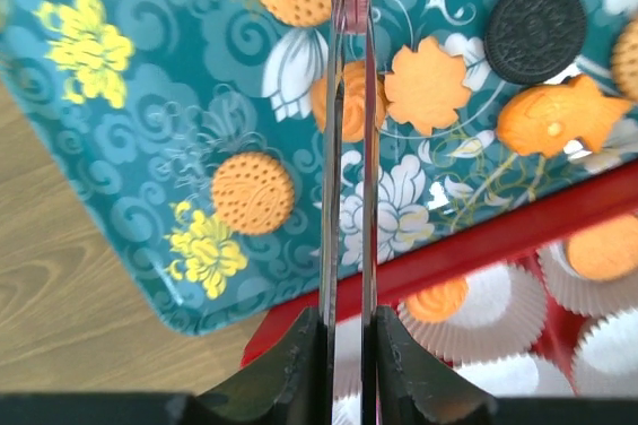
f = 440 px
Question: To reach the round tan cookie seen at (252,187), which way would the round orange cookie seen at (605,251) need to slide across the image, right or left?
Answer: Left.

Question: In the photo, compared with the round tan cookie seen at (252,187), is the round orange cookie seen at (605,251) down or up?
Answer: Down.

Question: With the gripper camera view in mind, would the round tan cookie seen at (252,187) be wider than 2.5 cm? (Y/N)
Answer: Y.

